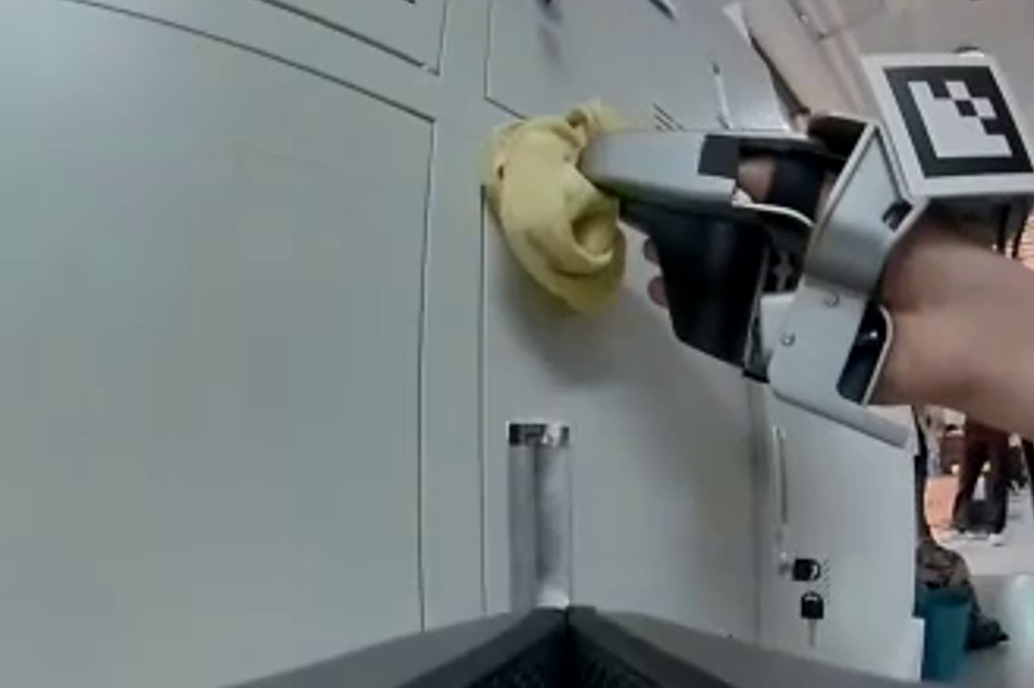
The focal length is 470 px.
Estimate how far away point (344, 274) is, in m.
0.178
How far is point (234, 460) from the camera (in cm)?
14.3
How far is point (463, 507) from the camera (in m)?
0.204
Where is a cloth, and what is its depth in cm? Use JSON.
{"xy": [554, 202], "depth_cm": 19.3}
